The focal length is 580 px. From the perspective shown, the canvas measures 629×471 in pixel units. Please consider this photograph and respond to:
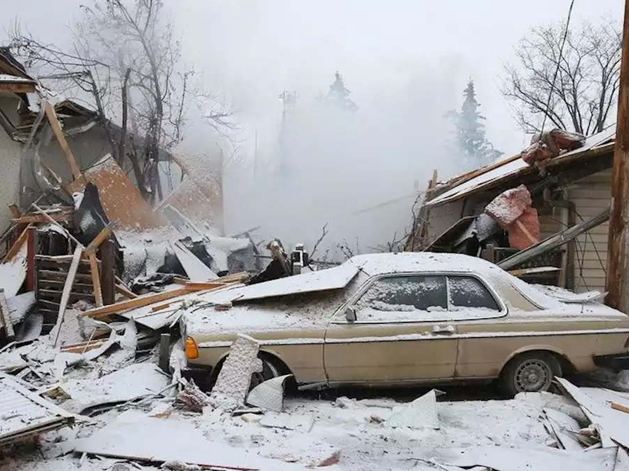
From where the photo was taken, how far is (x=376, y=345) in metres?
5.69

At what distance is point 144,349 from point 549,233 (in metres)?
6.33

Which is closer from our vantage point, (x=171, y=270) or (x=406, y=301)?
(x=406, y=301)

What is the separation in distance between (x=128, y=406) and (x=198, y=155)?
36.5 ft

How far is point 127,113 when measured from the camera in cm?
1372

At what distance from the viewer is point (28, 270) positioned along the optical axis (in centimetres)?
859

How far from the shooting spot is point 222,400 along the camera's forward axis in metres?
5.31

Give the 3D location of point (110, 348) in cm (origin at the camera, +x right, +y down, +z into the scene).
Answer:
(-255, 142, 724)

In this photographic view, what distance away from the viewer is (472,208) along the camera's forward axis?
10.9 metres

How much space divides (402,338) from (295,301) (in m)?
1.18

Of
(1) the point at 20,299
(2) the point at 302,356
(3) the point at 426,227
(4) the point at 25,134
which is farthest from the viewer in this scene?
(3) the point at 426,227

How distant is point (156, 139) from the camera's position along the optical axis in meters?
14.1

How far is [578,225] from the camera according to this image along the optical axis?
8.55 m

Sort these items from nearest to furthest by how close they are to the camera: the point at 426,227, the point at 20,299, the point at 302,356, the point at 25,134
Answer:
the point at 302,356, the point at 20,299, the point at 25,134, the point at 426,227

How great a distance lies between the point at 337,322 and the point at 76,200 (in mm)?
5630

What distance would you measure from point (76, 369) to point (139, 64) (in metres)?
11.5

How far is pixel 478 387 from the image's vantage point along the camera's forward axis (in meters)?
6.37

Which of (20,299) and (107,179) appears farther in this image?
(107,179)

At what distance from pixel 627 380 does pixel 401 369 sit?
8.95ft

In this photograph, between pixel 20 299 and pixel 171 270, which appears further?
pixel 171 270

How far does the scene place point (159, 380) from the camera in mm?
6020

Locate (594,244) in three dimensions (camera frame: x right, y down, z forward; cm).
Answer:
(436, 14, 896)

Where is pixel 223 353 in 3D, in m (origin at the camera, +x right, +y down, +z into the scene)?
(-0.88, 1.15, 5.61)
